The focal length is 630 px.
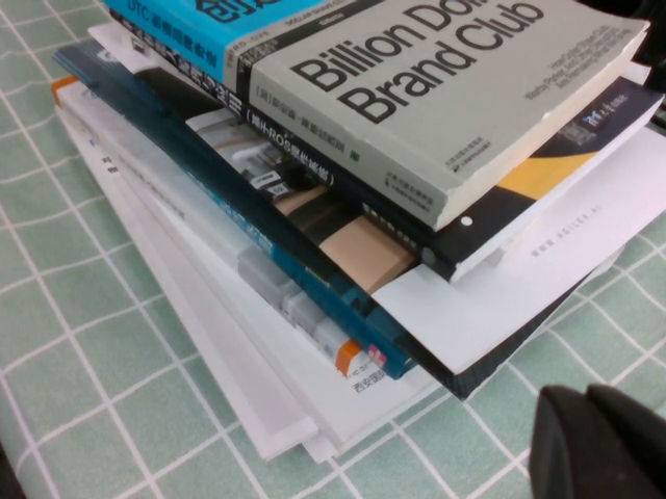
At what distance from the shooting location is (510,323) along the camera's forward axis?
0.274m

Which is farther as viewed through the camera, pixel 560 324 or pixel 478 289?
pixel 560 324

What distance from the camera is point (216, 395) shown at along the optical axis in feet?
1.198

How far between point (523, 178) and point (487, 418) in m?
0.159

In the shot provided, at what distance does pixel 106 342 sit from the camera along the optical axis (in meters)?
0.384

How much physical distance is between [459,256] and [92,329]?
0.245 metres

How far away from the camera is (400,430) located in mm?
362

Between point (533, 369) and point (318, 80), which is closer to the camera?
point (318, 80)

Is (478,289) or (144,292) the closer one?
(478,289)

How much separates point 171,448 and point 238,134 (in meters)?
0.178

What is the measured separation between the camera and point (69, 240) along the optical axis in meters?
0.427

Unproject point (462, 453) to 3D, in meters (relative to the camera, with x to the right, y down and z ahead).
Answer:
(0.077, 0.111, 0.355)

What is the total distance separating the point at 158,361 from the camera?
1.243 feet

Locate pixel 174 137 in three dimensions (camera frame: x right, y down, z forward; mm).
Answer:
(-91, -72, 383)

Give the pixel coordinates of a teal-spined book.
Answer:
(325, 300)

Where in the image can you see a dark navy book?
(416, 222)

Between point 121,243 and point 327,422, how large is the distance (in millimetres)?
204

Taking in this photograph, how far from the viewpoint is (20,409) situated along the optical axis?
354mm

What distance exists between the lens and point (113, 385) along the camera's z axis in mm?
366
